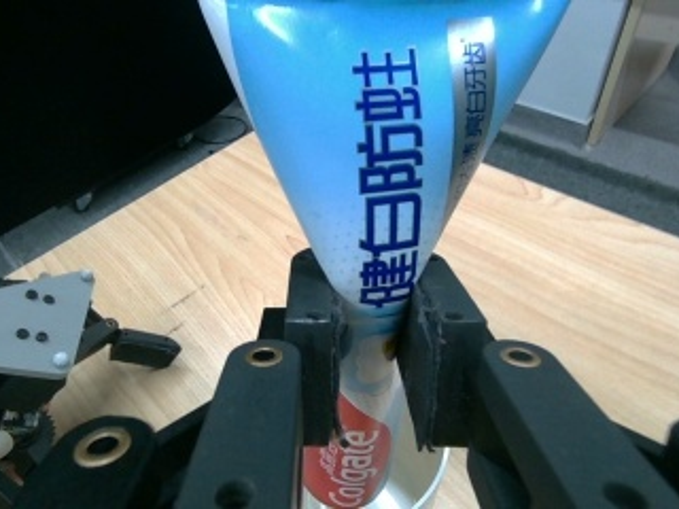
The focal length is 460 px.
Operator: Tell me the distance between the camera and pixel (556, 323).
A) 305 mm
B) 460 mm
C) 202 mm
Robot: A) 305 mm
Operator: Estimate the distance from the camera to the toothpaste tube at (374, 138).
A) 19 mm
B) 63 mm
C) 35 mm
Robot: B) 63 mm
Operator: For this image, determine the depth of pixel (675, 408).
A) 156 mm
B) 93 mm
C) 437 mm
D) 261 mm
Robot: D) 261 mm
Operator: Pixel (43, 194) closer than 900 mm to the lens?
A) No
B) Yes
Robot: A) No
Operator: Give the depth of pixel (658, 32) relative to the camera.
A) 683 mm
B) 1107 mm
C) 421 mm
Robot: B) 1107 mm
